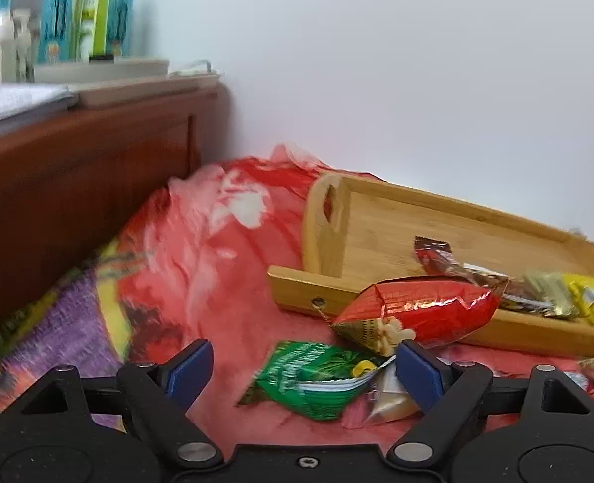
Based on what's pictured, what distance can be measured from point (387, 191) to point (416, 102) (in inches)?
7.41

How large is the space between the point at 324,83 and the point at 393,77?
0.105 metres

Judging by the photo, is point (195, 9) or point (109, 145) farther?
point (195, 9)

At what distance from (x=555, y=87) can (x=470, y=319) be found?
530 mm

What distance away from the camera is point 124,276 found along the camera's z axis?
0.253 metres

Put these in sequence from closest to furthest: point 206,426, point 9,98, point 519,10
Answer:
1. point 206,426
2. point 9,98
3. point 519,10

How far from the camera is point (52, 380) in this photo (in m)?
0.080

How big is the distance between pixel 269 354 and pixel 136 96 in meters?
0.299

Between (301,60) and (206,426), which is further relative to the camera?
(301,60)

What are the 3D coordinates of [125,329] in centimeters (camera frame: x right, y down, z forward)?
(-10.3, 5.1, 19.9)

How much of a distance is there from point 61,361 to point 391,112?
0.523 meters

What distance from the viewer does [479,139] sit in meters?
0.516

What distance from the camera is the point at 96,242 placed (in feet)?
1.029

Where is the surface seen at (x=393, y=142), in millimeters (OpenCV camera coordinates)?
(149, -154, 548)

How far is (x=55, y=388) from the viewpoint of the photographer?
3.09 inches

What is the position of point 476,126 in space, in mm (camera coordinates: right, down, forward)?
(277, -182, 509)

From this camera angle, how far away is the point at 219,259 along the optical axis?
0.274 m

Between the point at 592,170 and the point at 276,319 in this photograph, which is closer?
the point at 276,319

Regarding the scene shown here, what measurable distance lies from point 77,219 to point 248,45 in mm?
393

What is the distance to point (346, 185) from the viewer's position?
421mm

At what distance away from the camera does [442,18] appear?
0.450 meters

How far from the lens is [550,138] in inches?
19.10

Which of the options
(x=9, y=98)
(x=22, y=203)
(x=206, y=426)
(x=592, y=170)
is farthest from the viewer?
(x=592, y=170)
